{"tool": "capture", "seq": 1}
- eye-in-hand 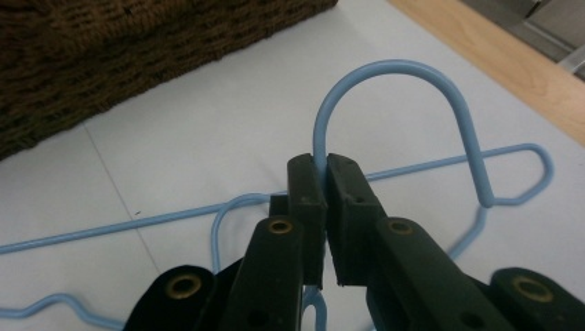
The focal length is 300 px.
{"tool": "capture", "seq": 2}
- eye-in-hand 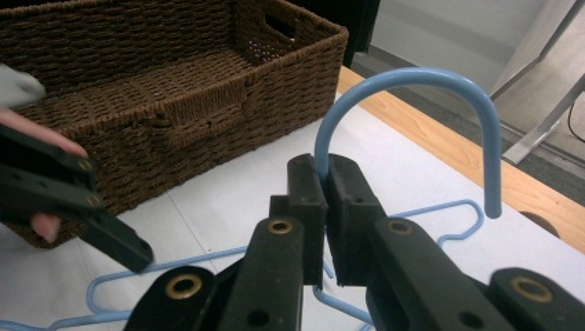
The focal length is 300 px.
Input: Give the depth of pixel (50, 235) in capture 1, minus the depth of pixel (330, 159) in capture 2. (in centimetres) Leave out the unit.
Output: 6.4
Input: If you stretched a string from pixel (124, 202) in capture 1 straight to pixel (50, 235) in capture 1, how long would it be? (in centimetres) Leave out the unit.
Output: 4.6
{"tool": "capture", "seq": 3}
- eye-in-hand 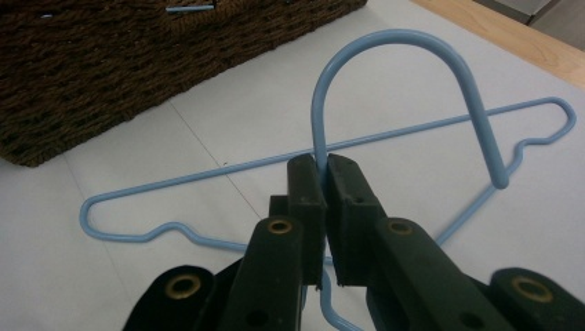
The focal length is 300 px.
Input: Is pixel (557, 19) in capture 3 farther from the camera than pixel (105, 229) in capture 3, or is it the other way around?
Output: pixel (557, 19) in capture 3
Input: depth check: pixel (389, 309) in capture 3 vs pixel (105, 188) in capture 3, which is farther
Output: pixel (105, 188) in capture 3
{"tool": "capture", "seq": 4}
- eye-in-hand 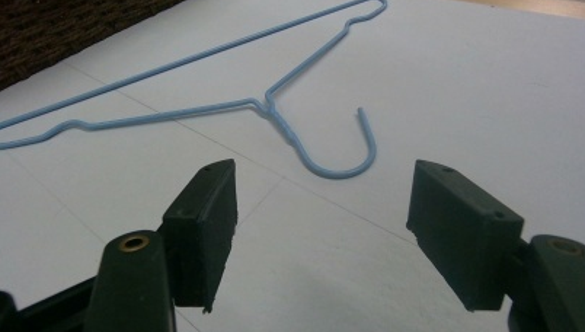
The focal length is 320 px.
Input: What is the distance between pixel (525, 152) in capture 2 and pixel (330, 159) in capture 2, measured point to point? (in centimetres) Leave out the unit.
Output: 163.7
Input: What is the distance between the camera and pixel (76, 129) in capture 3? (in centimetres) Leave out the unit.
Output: 22.8
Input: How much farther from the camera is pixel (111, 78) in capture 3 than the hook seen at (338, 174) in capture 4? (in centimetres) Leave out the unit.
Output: 2.9
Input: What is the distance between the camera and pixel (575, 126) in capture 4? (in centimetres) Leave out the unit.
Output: 20.5
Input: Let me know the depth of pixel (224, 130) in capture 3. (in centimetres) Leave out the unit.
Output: 24.7
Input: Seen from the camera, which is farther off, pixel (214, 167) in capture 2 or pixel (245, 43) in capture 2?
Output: pixel (245, 43) in capture 2
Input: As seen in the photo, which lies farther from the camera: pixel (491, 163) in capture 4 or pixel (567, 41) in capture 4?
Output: pixel (567, 41) in capture 4
